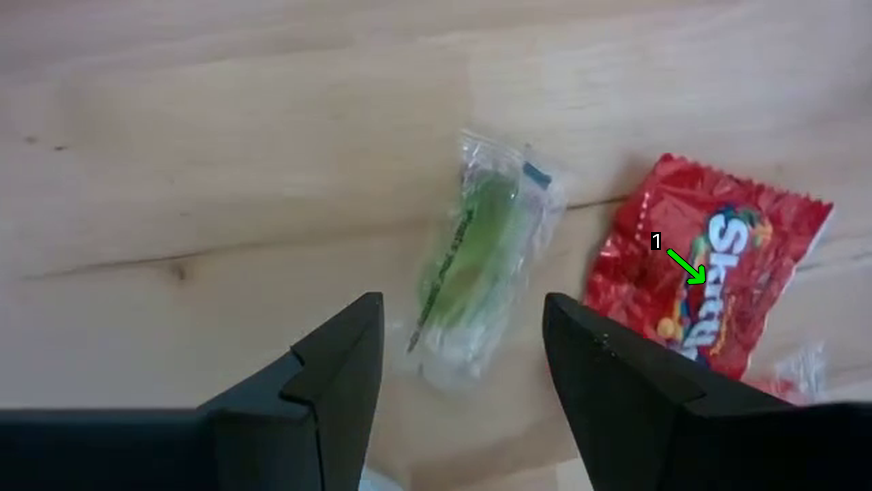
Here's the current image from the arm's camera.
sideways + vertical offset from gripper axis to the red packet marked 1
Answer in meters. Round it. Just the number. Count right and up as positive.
0.07, 0.00
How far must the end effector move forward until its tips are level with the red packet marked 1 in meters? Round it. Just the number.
0.02
